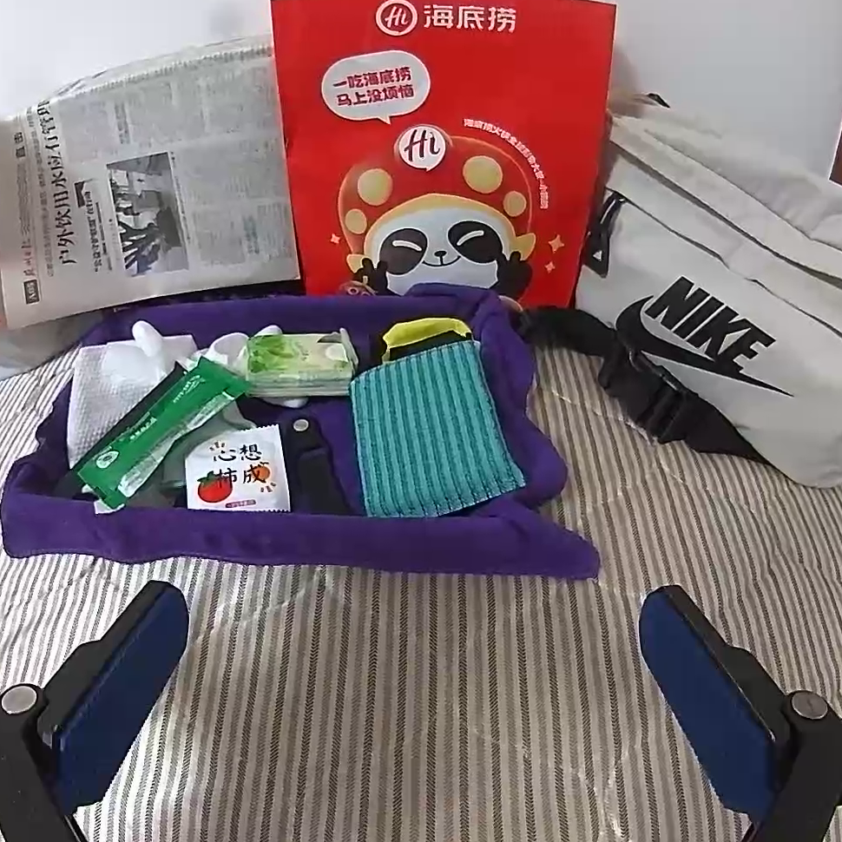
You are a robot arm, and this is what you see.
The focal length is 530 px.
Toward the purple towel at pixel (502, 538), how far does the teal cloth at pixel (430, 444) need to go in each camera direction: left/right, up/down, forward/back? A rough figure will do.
Right: 38 millimeters / down: 50 millimeters / back: 26 millimeters
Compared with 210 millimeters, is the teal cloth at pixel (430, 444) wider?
No
